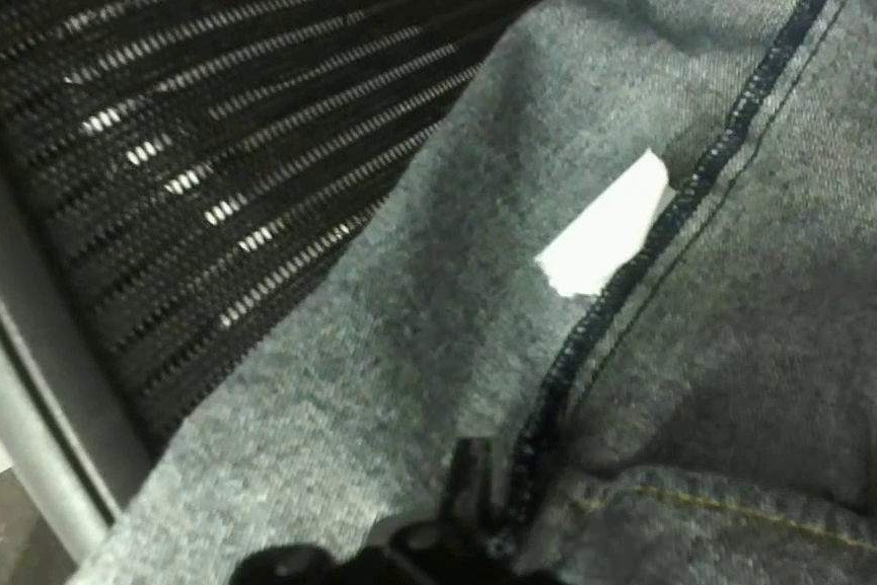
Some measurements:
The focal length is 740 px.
Sanity check: how long is the white tag really?
Options: 8 millimeters | 14 millimeters | 24 millimeters | 42 millimeters
42 millimeters
From the camera, how far is the white tag?
Options: 187 millimeters | 324 millimeters | 107 millimeters
187 millimeters
